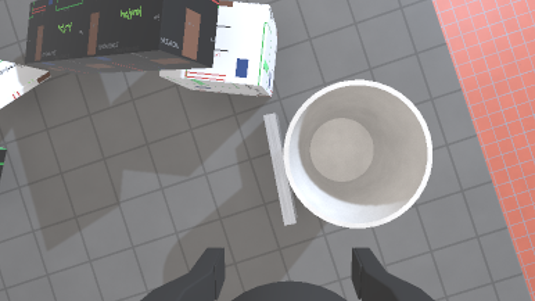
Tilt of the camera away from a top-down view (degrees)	8
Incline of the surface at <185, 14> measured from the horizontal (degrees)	61
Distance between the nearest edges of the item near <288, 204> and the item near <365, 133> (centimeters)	1.5
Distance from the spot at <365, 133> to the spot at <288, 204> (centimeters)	8.9
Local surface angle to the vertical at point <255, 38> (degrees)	90
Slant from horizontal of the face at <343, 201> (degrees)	81
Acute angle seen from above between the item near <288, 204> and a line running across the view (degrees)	79
